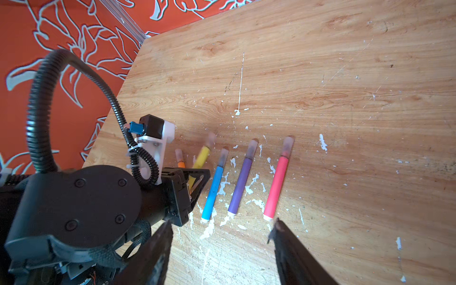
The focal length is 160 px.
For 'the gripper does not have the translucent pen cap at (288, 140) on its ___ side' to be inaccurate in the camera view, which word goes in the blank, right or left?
right

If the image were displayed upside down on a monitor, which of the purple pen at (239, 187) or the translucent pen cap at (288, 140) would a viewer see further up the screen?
the purple pen

